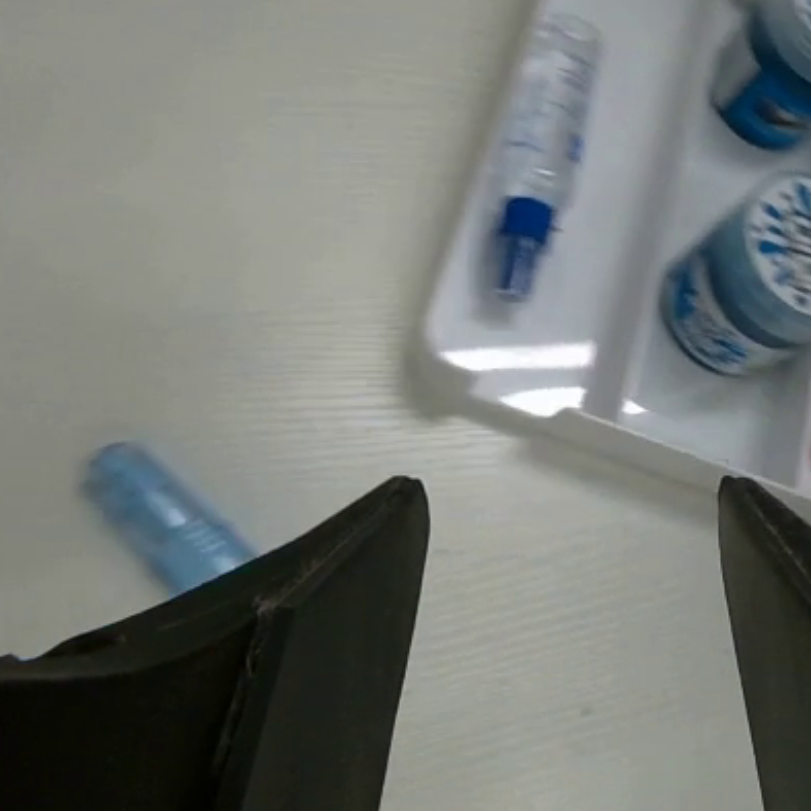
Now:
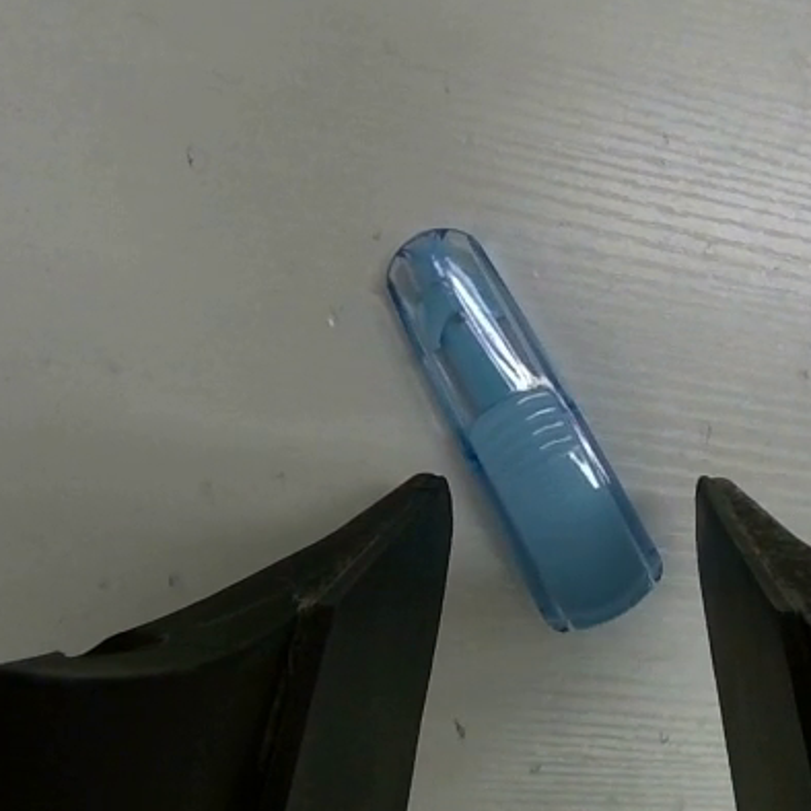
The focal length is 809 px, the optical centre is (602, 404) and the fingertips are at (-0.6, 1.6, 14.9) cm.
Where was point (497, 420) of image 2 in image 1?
[171, 546]
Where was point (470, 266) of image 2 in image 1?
[141, 461]
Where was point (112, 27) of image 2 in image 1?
out of view
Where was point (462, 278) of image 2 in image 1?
[133, 470]
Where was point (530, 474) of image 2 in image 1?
[200, 571]
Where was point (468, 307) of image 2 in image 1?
[138, 486]
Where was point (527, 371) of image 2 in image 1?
[185, 513]
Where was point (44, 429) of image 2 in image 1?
out of view
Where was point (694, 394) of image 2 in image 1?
[304, 501]
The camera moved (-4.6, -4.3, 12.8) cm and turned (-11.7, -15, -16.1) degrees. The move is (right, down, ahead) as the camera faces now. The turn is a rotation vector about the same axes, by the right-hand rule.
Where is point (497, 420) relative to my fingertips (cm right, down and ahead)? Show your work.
In image 1: (171, 546)
Lens distortion: small
Without the rotation = (171, 546) rotated by (11.7, 15, 16.1) degrees = (415, 290)
Disparity in y = 290 − 420 = -130 px
Pixels from centre = 290 − 404 = -114 px
Depth = (focal length × move down − pixels from centre × move ahead) / disparity = (809 × (-4.3) − (-114) × 12.8) / (-130) = (-3478.7 − (-1459.2)) / (-130) = -2019.5 / (-130) = 15.5 cm
Right of the camera = (x − centre x) × depth / focal length = (497 − 602) × 15.5 / 809 = -2.0 cm
Down from the camera = (y − centre y) × depth / focal length = (420 − 404) × 15.5 / 809 = 0.3 cm
From the fingertips = (right, down, depth) − fingertips = (-2.0, 0.3, 15.5) − (-0.6, 1.6, 14.9) = (-1.4, -1.3, 0.6) cm
Between the fingers? maybe
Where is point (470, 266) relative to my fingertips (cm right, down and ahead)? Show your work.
In image 1: (141, 461)
Lens distortion: too large to triangulate
Depth ≈ 15.6 cm
Right of the camera = (x − centre x) × depth / focal length = (470 − 602) × 15.6 / 809 = -2.5 cm
Down from the camera = (y − centre y) × depth / focal length = (266 − 404) × 15.6 / 809 = -2.7 cm
From the fingertips = (right, down, depth) − fingertips = (-2.5, -2.7, 15.6) − (-0.6, 1.6, 14.9) = (-1.9, -4.3, 0.7) cm
Between the fingers? no
